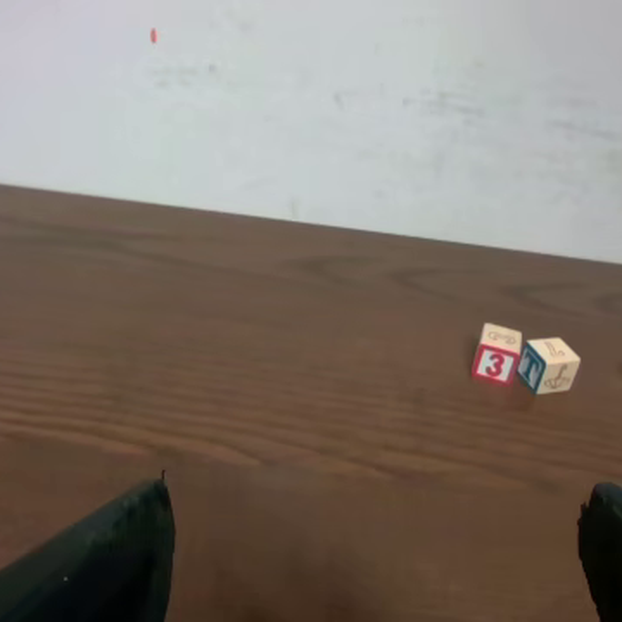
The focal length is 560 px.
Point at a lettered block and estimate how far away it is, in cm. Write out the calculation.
Position in the image: (550, 360)
Endpoints: (520, 365), (577, 365)
Span in pixels = 577 - 520 = 57 px
Actual span ≈ 4.0 cm
Depth = focal length × actual span / span in pixels = 560 × 4.0 / 57 = 39.3 cm
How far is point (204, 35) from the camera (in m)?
0.510
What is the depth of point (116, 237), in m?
0.521
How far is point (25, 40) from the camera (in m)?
0.510
